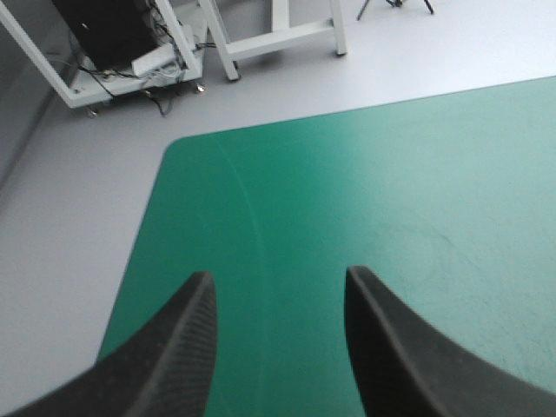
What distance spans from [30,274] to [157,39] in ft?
4.118

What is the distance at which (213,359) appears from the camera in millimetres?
112

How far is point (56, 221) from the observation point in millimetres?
1893

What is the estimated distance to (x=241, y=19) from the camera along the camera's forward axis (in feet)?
8.656

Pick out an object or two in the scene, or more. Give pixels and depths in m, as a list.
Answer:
- teal-green cover [391,175]: 0.562 m

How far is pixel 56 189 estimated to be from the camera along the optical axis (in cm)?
204.1

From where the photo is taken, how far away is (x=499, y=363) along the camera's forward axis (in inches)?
15.54

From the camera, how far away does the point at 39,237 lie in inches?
73.02

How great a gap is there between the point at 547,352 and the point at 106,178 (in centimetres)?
191.4

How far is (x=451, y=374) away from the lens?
2.67 inches

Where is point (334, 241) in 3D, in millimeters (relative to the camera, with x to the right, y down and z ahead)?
(72, 66, 519)

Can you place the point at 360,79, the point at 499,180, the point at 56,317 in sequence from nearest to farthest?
1. the point at 499,180
2. the point at 56,317
3. the point at 360,79

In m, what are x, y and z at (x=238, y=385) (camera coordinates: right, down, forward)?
(-0.037, 0.201, 0.439)

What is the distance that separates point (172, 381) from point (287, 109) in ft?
6.403

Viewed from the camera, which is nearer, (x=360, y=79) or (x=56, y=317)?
(x=56, y=317)

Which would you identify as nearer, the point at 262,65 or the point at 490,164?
the point at 490,164

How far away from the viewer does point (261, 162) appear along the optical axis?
0.638 metres

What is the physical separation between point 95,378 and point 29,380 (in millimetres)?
1675
